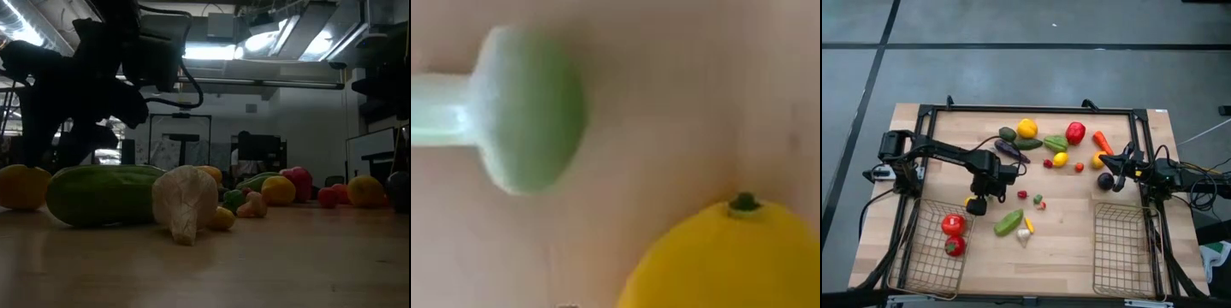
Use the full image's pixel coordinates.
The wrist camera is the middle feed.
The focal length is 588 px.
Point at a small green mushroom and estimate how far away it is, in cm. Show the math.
Location: (493, 105)
Edges: (466, 146), (519, 27)
Apparent span = √((519 - 466)² + (146 - 27)²) = 130 px
Physical span ≈ 2.4 cm
Depth = focal length × physical span / apparent span = 588 × 2.4 / 130 = 10.9 cm
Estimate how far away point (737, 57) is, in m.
0.127
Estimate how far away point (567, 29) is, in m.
0.115
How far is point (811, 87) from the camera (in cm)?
13.6
